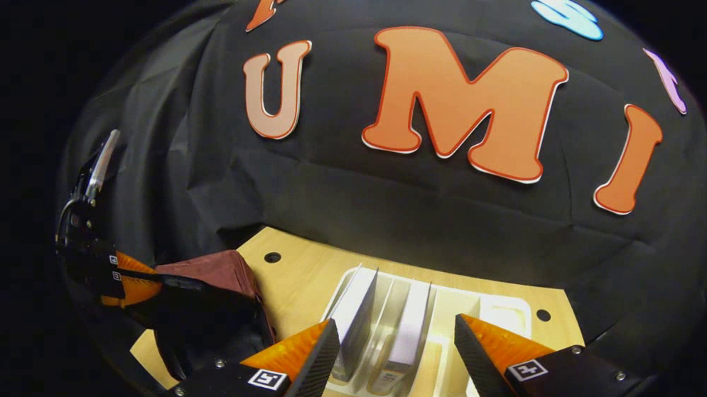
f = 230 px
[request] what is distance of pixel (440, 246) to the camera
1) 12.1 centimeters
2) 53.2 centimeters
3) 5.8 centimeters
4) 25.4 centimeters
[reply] 2)
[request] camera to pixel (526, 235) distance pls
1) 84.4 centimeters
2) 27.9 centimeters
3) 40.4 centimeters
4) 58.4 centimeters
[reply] 3)
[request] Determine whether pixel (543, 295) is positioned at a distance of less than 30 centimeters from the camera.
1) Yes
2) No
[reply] 2)
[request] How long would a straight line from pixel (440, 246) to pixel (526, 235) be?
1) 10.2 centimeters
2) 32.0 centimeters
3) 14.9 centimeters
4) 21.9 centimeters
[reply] 4)
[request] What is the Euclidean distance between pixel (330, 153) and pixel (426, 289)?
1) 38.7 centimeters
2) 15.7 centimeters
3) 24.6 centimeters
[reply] 1)
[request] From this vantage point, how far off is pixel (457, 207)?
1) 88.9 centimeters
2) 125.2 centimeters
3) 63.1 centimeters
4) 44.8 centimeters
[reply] 4)
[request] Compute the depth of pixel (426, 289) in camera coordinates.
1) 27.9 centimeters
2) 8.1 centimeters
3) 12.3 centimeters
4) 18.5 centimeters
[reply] 1)
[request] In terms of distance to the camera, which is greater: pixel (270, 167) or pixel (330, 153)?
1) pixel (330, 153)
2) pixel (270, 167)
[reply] 2)
